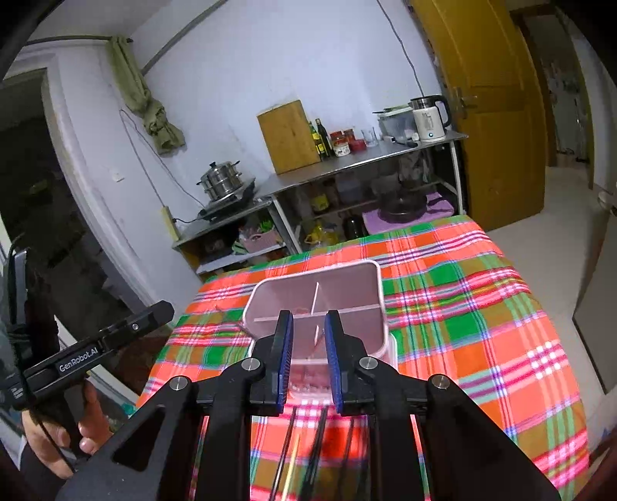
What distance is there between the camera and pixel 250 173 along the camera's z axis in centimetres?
155.5

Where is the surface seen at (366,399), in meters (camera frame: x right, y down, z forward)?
(0.019, 0.045, 0.064)

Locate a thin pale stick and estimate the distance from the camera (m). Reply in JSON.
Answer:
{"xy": [294, 457], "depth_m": 0.207}

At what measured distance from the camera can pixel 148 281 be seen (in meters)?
1.137

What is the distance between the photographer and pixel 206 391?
6.8cm

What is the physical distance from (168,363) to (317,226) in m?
1.331

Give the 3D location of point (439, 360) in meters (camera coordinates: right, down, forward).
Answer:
(0.164, 0.125, 0.240)

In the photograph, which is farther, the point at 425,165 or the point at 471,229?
the point at 425,165

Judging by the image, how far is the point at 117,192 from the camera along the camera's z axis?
968mm

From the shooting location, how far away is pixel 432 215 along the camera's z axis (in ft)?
3.810

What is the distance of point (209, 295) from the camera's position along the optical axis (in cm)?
59.8

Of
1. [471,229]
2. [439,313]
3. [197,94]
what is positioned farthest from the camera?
[197,94]

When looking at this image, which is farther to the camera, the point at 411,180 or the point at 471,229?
the point at 411,180

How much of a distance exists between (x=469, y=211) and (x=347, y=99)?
1035mm

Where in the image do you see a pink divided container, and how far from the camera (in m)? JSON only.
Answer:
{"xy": [380, 293], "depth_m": 0.200}

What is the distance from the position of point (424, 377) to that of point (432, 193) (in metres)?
1.349

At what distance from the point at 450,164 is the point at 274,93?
3.824ft

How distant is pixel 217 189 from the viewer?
1.301 meters

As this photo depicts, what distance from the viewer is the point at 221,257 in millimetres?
1479
